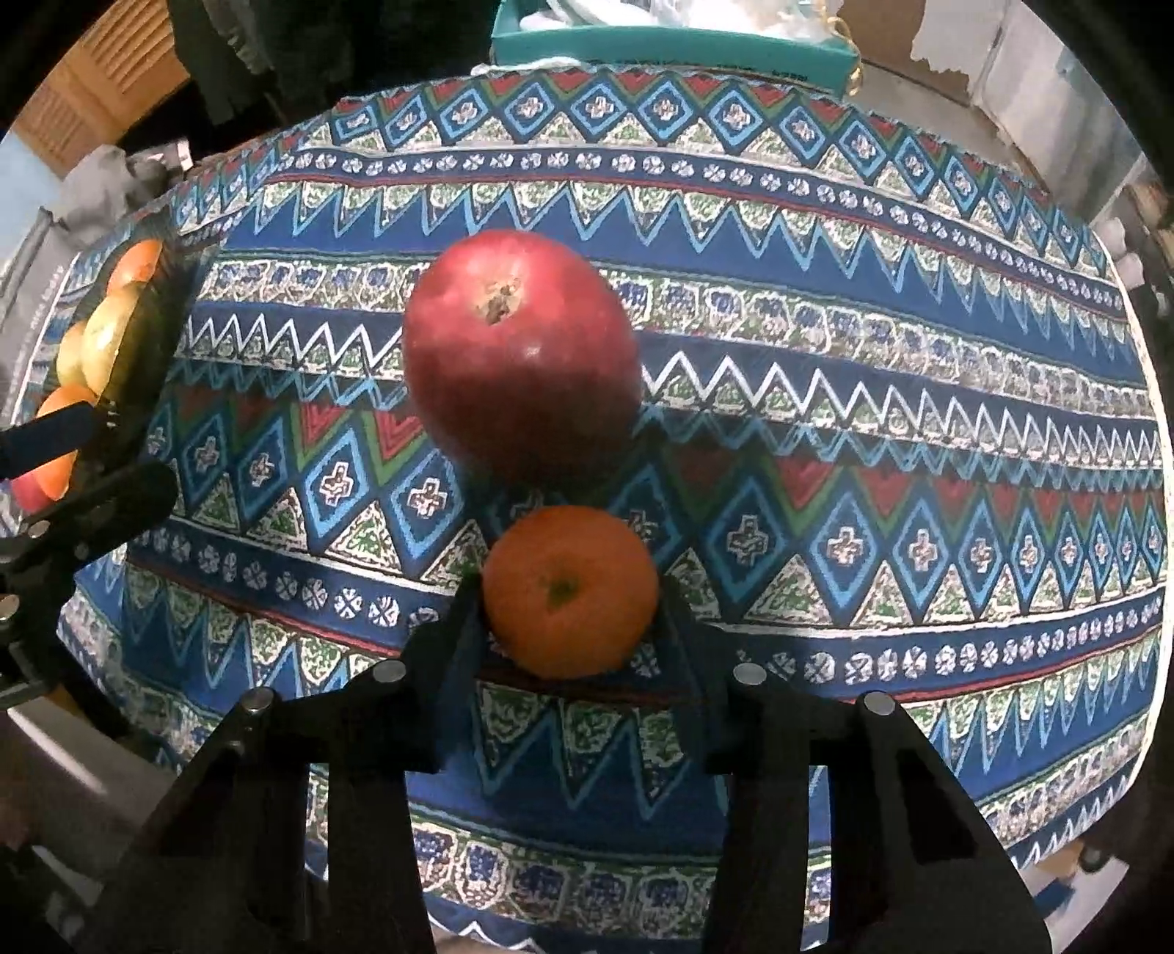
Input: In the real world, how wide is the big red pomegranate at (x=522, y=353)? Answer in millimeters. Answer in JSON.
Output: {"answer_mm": 61}
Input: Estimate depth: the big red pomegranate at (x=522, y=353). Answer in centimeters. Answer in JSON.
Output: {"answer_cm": 10.0}
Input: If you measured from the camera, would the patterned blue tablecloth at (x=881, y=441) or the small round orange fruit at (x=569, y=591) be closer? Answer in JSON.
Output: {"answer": "small round orange fruit"}
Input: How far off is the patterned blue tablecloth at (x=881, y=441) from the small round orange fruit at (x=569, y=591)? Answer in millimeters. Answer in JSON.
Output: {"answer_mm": 131}
